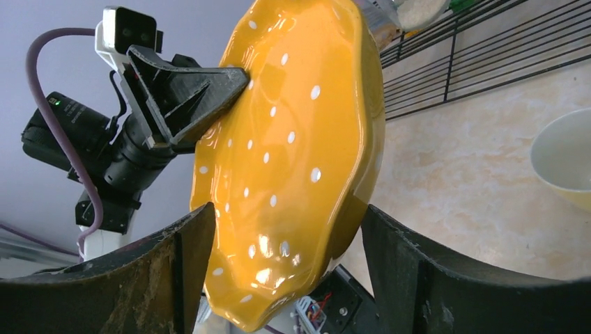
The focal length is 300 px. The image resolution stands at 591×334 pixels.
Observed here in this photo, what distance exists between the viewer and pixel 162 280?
3.43 inches

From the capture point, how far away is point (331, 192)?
12.4 centimetres

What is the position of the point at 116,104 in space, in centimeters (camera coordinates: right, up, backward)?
(-37.8, 13.7, -63.0)

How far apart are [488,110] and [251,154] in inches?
16.50

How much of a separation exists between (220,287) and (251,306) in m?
0.036

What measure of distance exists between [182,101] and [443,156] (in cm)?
41.0

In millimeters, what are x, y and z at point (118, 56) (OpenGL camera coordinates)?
(-161, 103, -271)

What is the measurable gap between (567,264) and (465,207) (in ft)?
0.422

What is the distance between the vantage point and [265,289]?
0.493 ft

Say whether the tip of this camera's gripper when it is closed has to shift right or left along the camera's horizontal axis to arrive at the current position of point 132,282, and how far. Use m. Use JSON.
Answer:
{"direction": "left", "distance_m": 0.035}

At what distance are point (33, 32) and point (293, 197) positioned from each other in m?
0.690

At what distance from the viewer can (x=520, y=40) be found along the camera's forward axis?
0.452m

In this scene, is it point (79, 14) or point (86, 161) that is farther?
point (79, 14)

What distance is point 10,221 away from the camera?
0.598 metres

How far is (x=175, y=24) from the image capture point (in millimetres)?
636

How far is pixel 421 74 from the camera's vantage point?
0.599 meters

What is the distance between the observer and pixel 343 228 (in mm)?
107

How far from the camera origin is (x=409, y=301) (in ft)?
0.290

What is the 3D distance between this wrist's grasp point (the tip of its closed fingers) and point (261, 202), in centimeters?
2.7

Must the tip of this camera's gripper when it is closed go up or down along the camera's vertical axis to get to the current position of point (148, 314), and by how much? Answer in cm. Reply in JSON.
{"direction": "down", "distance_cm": 1.8}

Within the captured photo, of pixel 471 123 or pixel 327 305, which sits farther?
pixel 327 305

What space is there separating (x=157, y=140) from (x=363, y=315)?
416 mm

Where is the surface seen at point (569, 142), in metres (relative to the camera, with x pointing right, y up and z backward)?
(0.263, 0.026, -0.286)

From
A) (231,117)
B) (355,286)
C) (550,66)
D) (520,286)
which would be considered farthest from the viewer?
(355,286)

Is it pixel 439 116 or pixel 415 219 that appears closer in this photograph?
pixel 415 219

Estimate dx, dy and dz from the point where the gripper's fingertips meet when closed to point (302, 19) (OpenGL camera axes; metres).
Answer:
(0.007, 0.103, -0.016)

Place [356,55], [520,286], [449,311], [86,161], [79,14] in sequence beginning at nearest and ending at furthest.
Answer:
1. [520,286]
2. [449,311]
3. [356,55]
4. [86,161]
5. [79,14]
